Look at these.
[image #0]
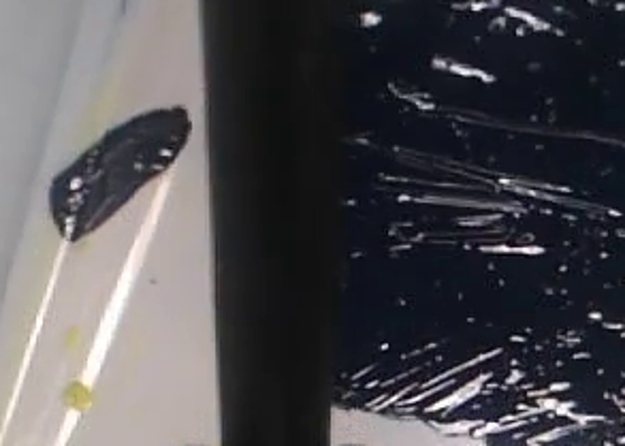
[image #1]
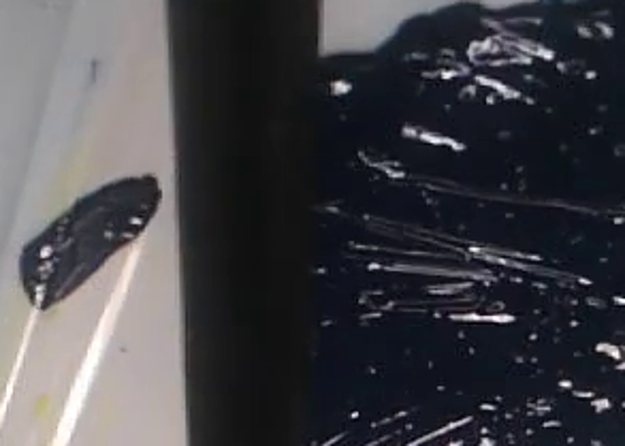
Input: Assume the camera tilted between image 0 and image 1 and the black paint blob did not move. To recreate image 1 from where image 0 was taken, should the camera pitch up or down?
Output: up
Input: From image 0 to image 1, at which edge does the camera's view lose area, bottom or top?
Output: bottom
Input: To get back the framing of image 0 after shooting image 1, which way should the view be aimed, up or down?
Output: down
